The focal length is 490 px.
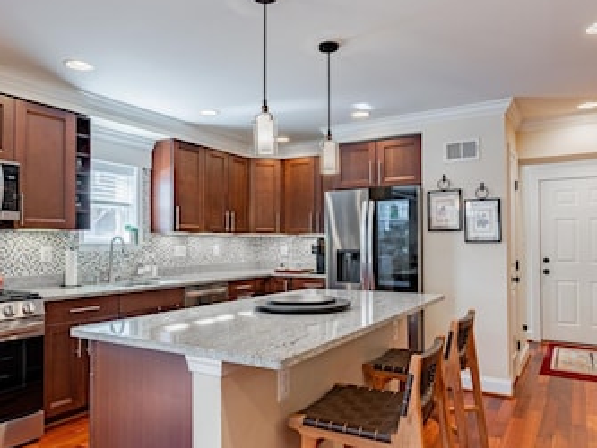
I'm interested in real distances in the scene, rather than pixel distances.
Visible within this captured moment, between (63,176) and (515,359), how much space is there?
4.07 meters

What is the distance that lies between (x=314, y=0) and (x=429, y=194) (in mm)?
2428

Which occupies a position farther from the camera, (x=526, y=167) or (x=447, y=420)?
(x=526, y=167)

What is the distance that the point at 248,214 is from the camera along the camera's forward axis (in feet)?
18.0

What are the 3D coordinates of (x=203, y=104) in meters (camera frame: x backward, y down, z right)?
(-4.06, -1.00, -0.80)

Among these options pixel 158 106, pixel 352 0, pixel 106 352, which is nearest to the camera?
pixel 106 352

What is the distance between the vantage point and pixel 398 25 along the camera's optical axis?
2623 mm

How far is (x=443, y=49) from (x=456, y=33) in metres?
0.22

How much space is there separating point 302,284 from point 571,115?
2983 millimetres

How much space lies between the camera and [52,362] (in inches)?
124

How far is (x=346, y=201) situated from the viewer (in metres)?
4.57

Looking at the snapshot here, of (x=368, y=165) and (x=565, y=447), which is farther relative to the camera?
(x=368, y=165)

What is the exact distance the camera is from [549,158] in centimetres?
472

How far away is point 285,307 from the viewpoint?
230 cm

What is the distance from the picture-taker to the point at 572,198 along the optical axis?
18.6ft

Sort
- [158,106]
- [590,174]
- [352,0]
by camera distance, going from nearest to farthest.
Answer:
1. [352,0]
2. [158,106]
3. [590,174]

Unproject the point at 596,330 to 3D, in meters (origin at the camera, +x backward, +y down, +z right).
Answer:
(-5.55, 1.20, 3.33)

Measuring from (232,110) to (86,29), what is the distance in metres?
1.73

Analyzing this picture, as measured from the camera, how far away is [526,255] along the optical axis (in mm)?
5847

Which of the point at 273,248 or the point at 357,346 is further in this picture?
the point at 273,248

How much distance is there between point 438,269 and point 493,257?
1.56ft

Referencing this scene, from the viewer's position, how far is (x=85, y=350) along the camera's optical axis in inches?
132

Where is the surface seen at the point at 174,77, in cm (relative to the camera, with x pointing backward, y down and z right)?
(-338, -102, -87)
